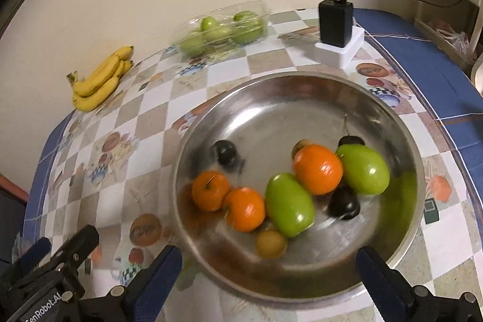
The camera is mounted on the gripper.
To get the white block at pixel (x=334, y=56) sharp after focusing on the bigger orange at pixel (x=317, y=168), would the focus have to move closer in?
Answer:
no
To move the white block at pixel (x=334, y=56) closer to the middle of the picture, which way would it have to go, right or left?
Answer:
left
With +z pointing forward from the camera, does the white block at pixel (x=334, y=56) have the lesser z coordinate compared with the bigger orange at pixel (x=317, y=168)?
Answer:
no
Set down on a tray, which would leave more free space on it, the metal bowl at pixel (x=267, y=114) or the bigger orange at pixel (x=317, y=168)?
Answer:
the bigger orange
